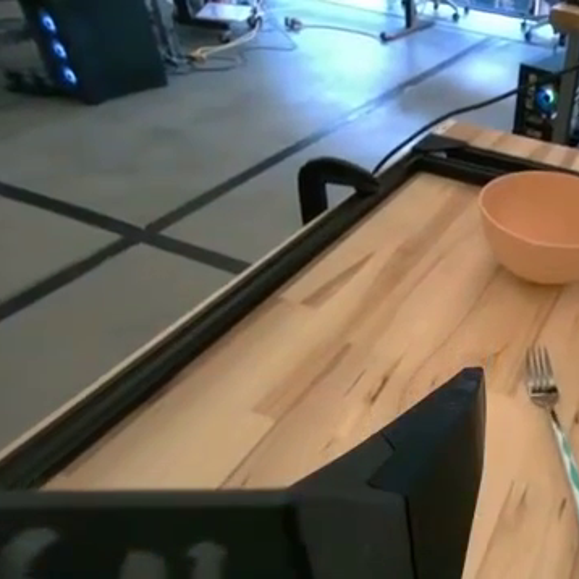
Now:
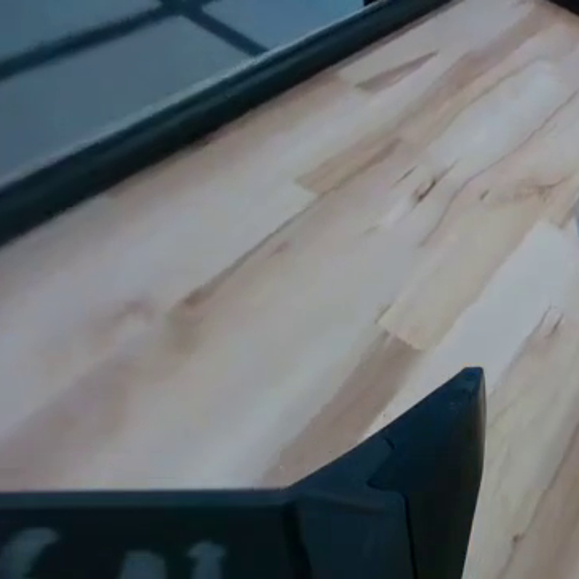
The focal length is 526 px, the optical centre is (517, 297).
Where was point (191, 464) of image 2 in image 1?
out of view
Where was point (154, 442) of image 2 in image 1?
out of view
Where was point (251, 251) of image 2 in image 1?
hidden
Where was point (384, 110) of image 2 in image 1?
[329, 320]
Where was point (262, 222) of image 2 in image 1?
[223, 461]
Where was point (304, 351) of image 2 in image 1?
out of view
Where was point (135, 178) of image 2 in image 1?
[94, 447]
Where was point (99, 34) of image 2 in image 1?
[63, 276]
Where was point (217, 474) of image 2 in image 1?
out of view
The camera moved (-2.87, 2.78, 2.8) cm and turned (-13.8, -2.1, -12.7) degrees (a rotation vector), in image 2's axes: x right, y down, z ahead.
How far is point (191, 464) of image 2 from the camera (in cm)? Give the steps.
Same point in image 1: out of view, so can't triangulate
Depth: about 24.9 cm
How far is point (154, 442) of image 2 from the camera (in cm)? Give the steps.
Same point in image 1: out of view, so can't triangulate
Depth: about 25.1 cm
